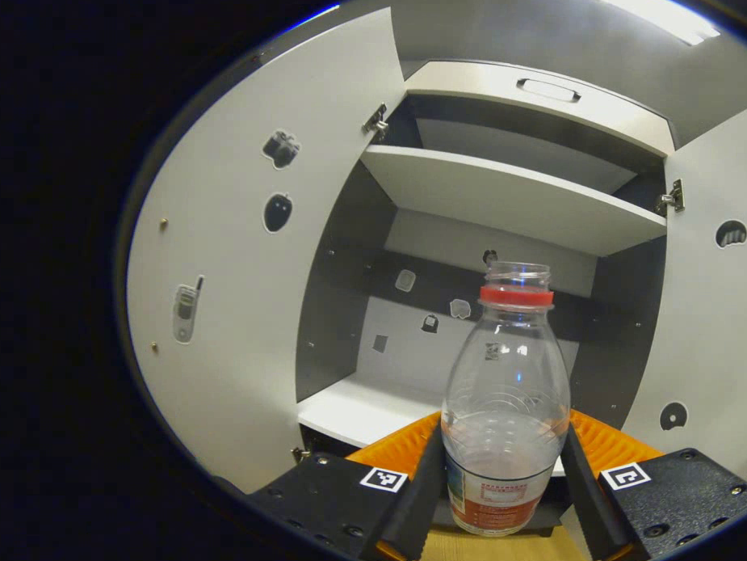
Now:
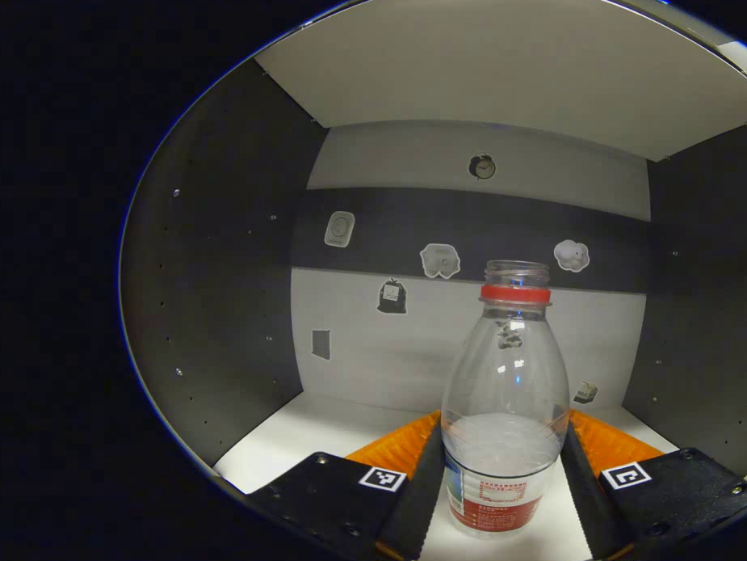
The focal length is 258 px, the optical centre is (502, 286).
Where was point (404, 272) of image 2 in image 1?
[439, 311]
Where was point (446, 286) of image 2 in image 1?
[461, 322]
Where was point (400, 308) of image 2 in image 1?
[434, 330]
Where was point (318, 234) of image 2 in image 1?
[391, 280]
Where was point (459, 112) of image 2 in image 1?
[482, 221]
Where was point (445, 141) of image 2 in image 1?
[472, 238]
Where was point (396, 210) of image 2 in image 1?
[440, 276]
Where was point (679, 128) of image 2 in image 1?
[611, 242]
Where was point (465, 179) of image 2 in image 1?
[479, 264]
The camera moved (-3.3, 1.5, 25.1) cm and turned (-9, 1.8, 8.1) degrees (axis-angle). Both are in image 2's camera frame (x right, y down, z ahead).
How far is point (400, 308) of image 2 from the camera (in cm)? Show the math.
Match in image 1: (434, 330)
Lens distortion: too large to triangulate
Estimated depth ≈ 28.0 cm
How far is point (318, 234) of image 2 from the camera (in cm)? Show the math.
Match in image 1: (391, 280)
Lens distortion: too large to triangulate
Estimated depth ≈ 25.6 cm
